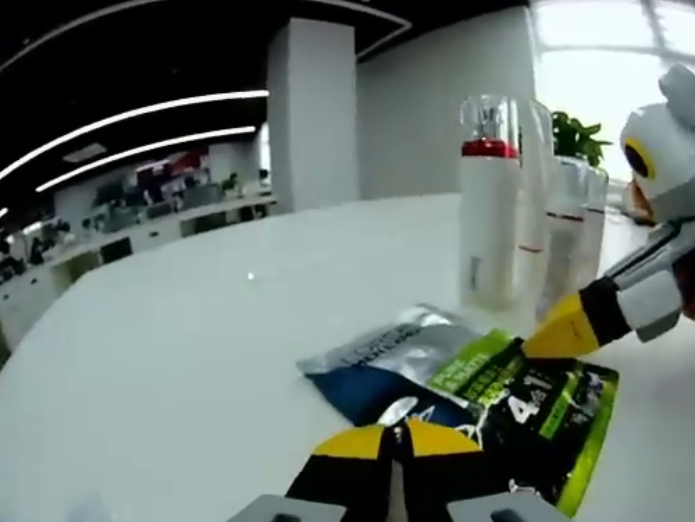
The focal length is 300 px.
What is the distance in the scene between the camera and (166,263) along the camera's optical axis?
497 mm

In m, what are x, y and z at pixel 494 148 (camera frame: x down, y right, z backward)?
(-0.080, 0.097, -0.173)

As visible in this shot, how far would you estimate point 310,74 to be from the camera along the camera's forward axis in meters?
2.36

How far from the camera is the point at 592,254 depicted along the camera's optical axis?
0.19 metres

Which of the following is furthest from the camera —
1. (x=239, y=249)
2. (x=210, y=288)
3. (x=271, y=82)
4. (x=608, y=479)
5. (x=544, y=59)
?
(x=271, y=82)

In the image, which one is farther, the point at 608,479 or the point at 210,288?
the point at 210,288

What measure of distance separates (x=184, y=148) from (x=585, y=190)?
5254 mm

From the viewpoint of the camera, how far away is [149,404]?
13.8cm

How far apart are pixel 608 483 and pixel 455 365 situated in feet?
0.35

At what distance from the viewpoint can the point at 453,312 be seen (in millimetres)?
215

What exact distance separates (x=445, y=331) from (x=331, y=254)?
0.25m

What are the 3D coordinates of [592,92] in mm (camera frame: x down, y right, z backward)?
(-1327, 1707, -1329)

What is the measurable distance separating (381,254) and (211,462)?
0.33 metres

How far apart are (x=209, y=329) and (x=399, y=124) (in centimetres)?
331.8

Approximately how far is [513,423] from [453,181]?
2826 mm

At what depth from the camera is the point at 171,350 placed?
19.9 centimetres

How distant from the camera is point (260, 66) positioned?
10.788 feet

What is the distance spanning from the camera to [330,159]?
2650mm

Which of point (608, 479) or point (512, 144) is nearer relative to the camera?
point (608, 479)

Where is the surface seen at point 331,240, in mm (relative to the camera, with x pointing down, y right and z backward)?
(-35, -27, -501)

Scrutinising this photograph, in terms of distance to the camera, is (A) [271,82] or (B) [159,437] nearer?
(B) [159,437]

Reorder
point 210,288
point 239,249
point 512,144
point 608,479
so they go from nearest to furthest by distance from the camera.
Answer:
point 608,479 < point 512,144 < point 210,288 < point 239,249

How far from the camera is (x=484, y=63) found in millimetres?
2014
